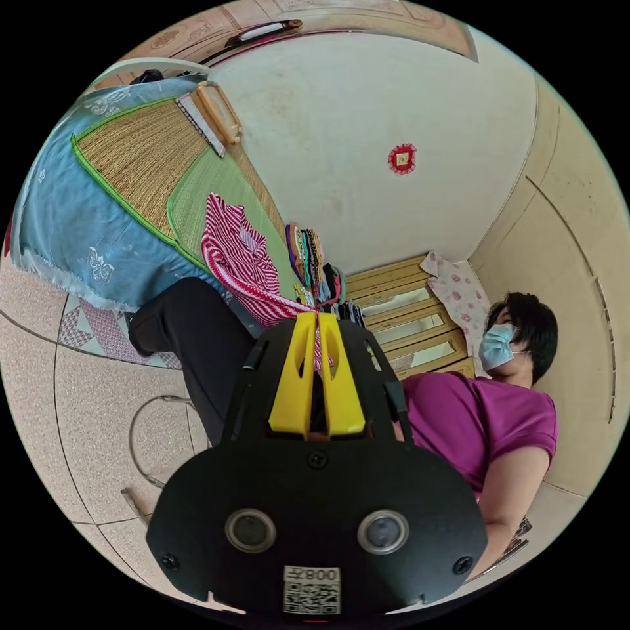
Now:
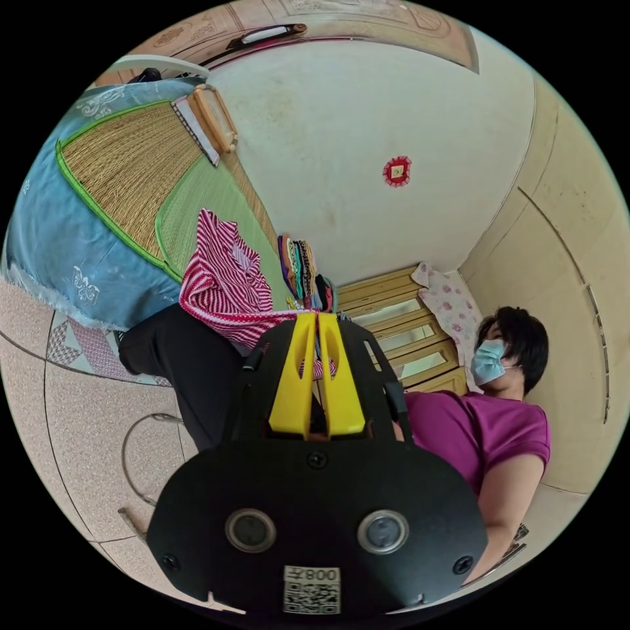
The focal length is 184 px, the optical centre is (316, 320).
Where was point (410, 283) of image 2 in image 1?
[419, 272]
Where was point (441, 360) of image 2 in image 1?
[450, 350]
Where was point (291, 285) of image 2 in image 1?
[299, 272]
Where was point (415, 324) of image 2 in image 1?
[424, 313]
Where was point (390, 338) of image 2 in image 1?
[399, 327]
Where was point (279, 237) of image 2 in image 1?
[287, 226]
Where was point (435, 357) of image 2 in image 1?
[444, 347]
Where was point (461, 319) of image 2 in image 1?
[470, 309]
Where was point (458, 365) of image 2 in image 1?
[466, 356]
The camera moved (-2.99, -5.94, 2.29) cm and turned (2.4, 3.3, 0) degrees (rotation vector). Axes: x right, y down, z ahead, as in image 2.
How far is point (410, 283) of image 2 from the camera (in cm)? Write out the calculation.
Match in image 1: (419, 272)
Lens distortion: too large to triangulate
Depth by eye ~ 295.7 cm
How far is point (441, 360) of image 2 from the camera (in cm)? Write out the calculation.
Match in image 1: (450, 350)
Lens distortion: too large to triangulate
Depth by eye ~ 249.3 cm
